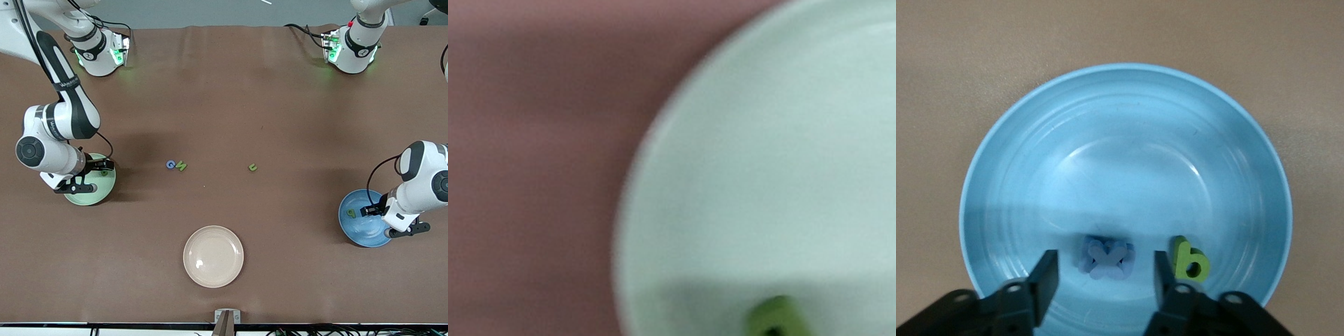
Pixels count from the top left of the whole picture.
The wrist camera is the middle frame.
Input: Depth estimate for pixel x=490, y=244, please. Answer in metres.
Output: ~0.228 metres
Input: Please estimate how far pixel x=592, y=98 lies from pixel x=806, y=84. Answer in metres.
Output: ~0.074 metres
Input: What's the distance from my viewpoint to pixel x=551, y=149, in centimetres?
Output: ~21.4 centimetres
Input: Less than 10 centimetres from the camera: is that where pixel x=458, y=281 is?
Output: no
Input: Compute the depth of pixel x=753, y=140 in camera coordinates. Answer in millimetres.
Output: ~196 millimetres
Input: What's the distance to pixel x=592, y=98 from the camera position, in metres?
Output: ~0.207 metres
